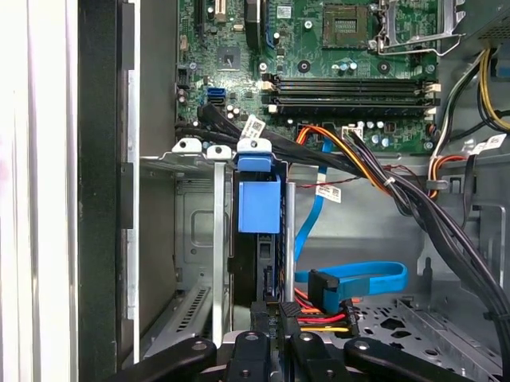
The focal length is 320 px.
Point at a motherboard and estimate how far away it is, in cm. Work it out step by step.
Pixel: (295, 64)
Edges: (177, 77), (437, 77)
Size in pixels = 437 - 177 = 260 px
True size: about 24.6 cm
Depth = focal length * true size / size in pixels = 320 * 24.6 / 260 = 30.3 cm
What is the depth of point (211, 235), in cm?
31.9
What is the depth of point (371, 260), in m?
0.321
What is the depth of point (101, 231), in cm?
14.7
